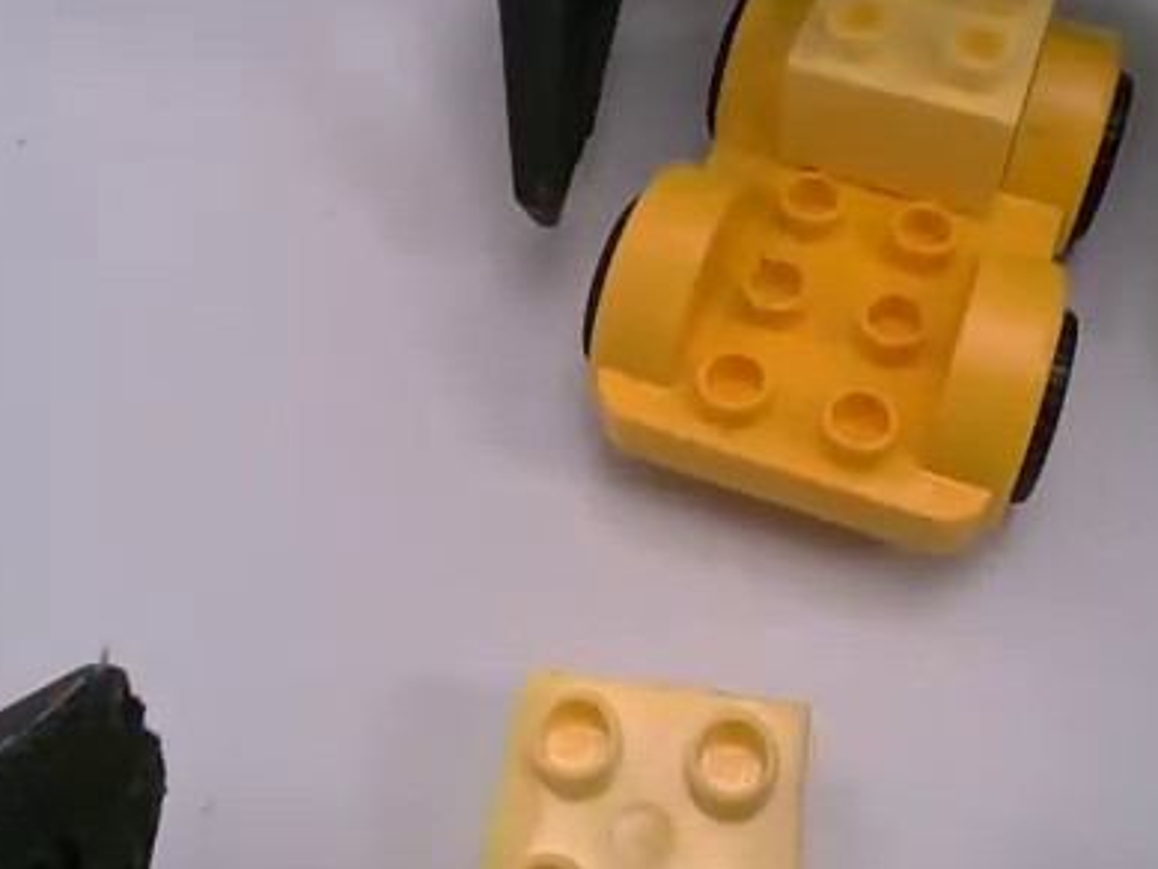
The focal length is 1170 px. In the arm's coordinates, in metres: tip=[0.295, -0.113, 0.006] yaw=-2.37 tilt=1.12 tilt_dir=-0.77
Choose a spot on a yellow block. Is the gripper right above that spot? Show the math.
Yellow block: pixel (647, 828)
Spot straight below the gripper: (718, 828)
Error right in the picture ≈ -0.007 m
Error up in the picture ≈ 0.000 m
Picture right, in the arm's axes = (cos(yaw), sin(yaw)) = (cos(-2.37), sin(-2.37)) = (-0.717, -0.697)
Picture up, in the arm's axes = (-sin(yaw), cos(yaw)) = (0.697, -0.717)
Move = error right · picture right + error up · picture up = -0.007 · (-0.717, -0.697) + 0.000 · (0.697, -0.717) = (0.005, 0.005) m
New position = tip + move = (0.295, -0.113) + (0.005, 0.005) = (0.300, -0.108) m
Distance to move = √(0.005² + 0.005²) = 0.007 m
Lined up (within 0.02 m)? 0.007 < 0.02, so yes
